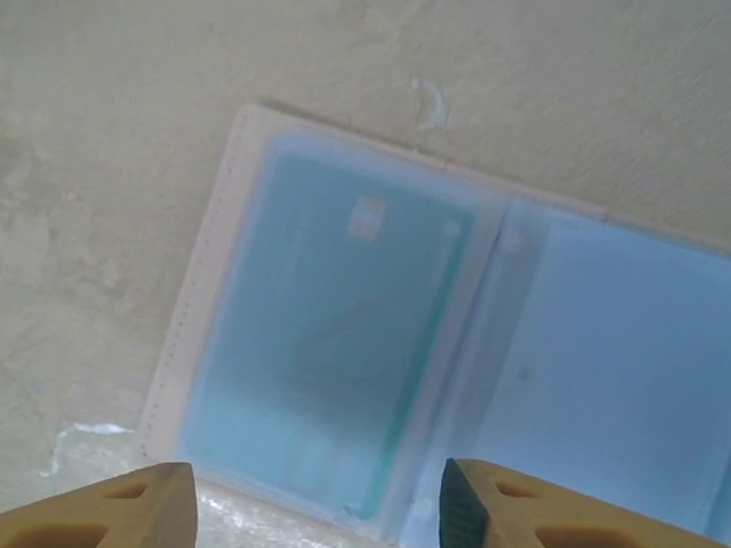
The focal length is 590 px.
real distance the surface at (218, 149) to the surface at (179, 122): 0.6 in
distance from camera to the surface at (350, 165): 6.4 in
the surface at (44, 475) z-depth: 6.6 in
range to the surface at (407, 389): 6.2 in
the surface at (215, 239) depth from viewpoint: 6.5 in
the surface at (44, 475) to the surface at (350, 165) dist: 5.0 in
range the surface at (215, 239) to the surface at (407, 389): 2.6 in
